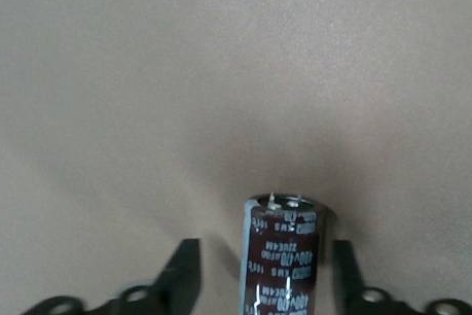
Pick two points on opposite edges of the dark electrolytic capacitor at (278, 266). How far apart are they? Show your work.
Actual size: about 2.7 cm
Edges: (242, 262), (315, 270)
Apparent size = sqrt((315 - 242)^2 + (270 - 262)^2) = 73 px
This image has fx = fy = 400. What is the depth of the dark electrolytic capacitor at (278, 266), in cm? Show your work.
Distance from the camera = focal length * actual size / apparent size = 400 * 2.7 / 73 = 14.8 cm
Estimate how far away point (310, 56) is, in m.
0.160
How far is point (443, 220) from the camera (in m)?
0.155
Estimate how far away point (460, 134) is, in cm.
15.3
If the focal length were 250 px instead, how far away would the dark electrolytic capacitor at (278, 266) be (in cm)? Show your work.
Distance from the camera = focal length * actual size / apparent size = 250 * 2.7 / 73 = 9.2 cm
